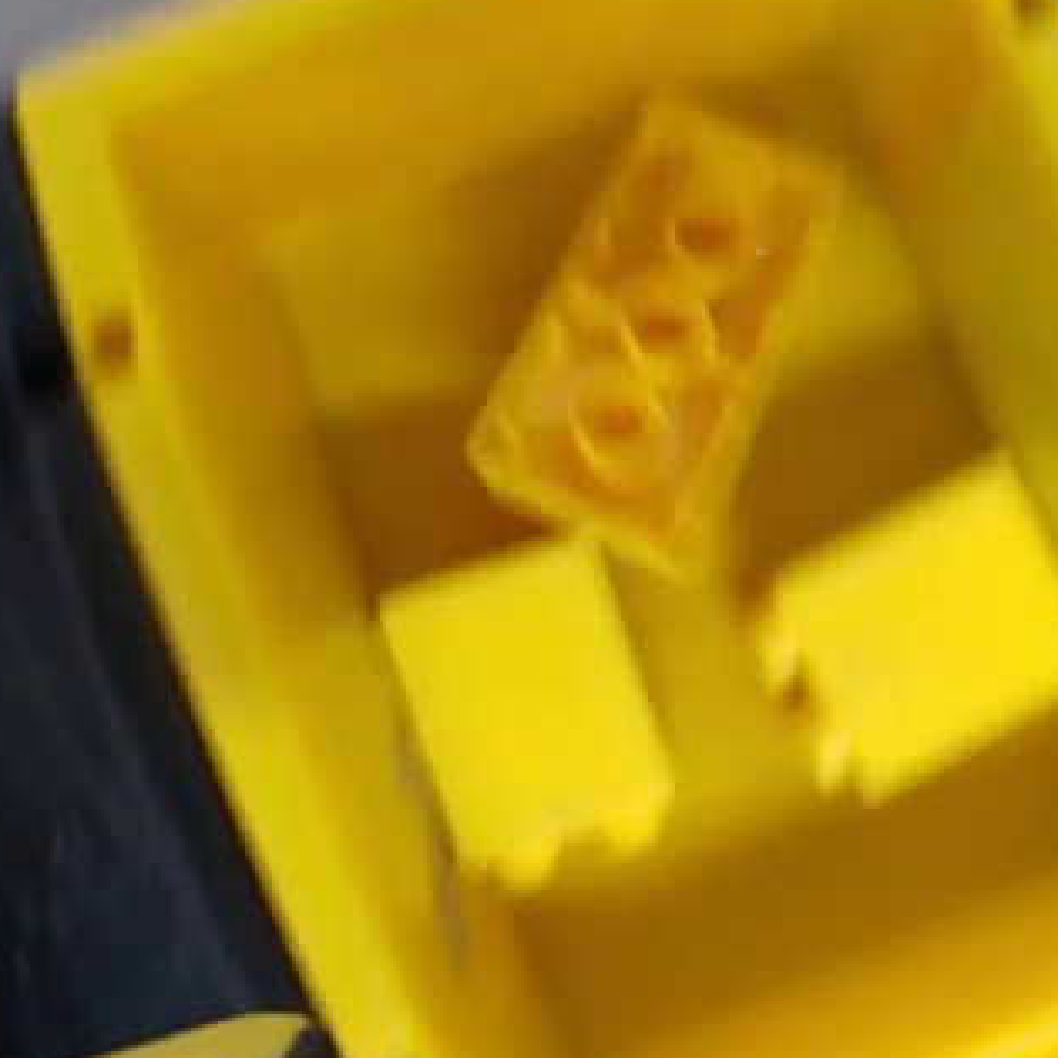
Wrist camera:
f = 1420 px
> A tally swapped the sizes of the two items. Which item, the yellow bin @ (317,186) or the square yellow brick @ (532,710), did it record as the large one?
the square yellow brick
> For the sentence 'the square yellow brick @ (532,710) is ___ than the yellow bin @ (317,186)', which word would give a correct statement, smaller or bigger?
smaller
